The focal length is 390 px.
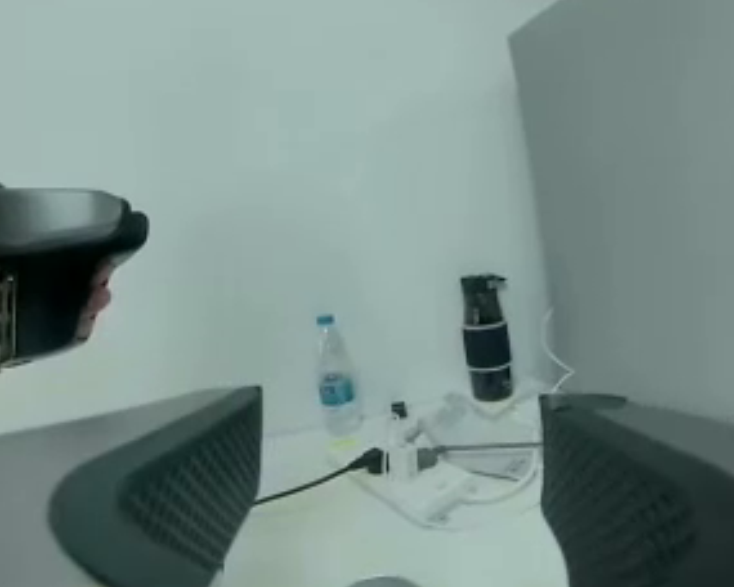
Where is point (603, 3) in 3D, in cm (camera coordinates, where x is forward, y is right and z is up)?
(44.2, 38.3, 44.9)

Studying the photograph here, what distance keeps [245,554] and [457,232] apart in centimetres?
66.2

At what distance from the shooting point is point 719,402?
45.0 centimetres

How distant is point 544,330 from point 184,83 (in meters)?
0.942

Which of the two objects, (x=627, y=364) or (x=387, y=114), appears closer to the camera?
(x=627, y=364)

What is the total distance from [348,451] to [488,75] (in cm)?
83.5

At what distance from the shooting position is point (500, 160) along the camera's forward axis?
0.798 metres

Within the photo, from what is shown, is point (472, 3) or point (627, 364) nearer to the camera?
point (627, 364)

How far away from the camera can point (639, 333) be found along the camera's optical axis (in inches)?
22.14

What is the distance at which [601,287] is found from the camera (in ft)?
2.021

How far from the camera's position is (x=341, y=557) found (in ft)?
1.440

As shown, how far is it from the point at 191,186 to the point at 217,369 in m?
0.351

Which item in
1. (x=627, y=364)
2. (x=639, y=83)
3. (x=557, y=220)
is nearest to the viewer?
(x=639, y=83)

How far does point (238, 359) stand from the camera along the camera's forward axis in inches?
29.29

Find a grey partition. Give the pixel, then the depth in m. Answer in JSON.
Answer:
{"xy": [678, 173], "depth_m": 0.434}

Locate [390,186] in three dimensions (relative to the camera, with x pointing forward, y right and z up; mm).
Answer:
(761, 46, 215)

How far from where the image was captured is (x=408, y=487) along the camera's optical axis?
1.671 ft

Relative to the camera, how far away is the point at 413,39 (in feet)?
2.421
